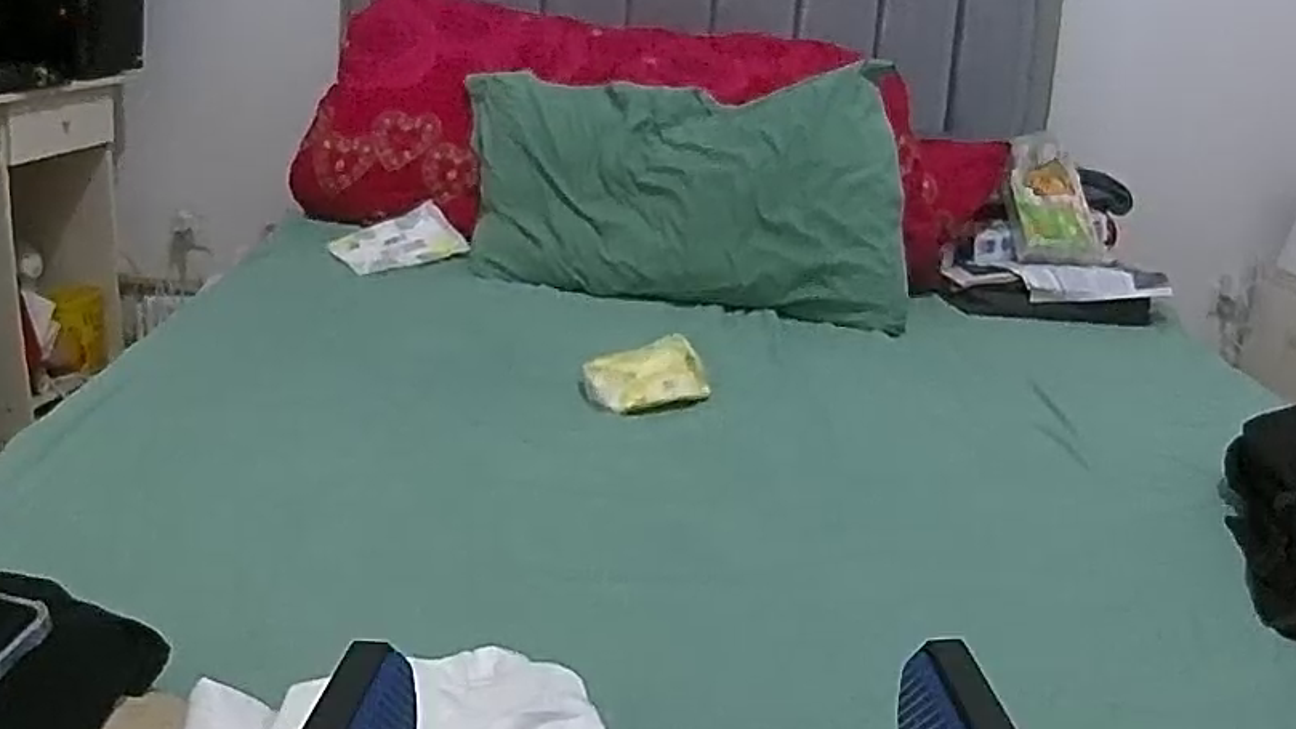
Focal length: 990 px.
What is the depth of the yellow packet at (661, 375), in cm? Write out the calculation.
True size ≈ 12.5 cm
Edge pixels: (587, 397), (703, 364)
Apparent size = sqrt((703 - 587)^2 + (397 - 364)^2) = 121 px
Distance = focal length * true size / apparent size = 990 * 12.5 / 121 = 102.3 cm
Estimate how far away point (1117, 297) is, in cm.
141.1
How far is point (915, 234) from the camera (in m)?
1.423
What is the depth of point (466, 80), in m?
1.535
